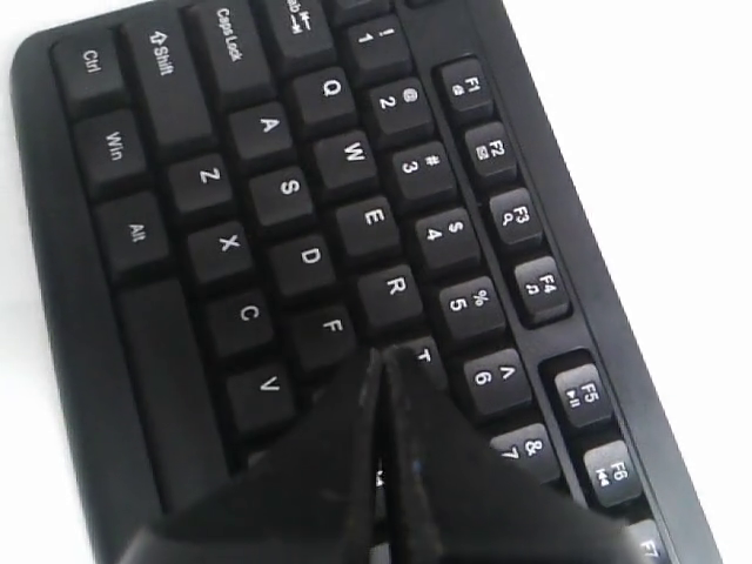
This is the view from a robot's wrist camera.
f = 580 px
1. I need to line up with the keyboard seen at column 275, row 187. How far sideways in cm? Roughly is fine. Use signs: + is right.
-3
2. How much approach distance remains between the fingertips and the keyboard in cm? Roughly is fine.
5
